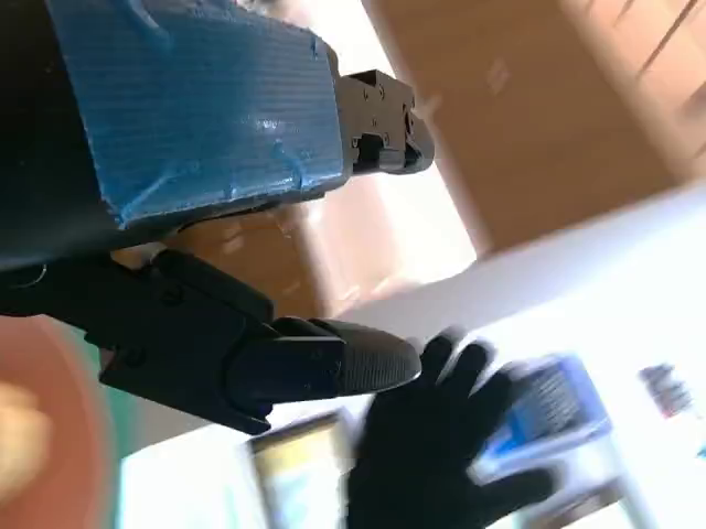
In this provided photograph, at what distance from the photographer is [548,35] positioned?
186.0cm

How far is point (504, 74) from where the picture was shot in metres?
1.839

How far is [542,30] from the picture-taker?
1.865m

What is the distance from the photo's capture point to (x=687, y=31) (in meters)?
2.063

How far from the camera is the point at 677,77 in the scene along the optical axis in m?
2.069

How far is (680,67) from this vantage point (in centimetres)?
206.8

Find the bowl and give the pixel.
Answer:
(44, 442)
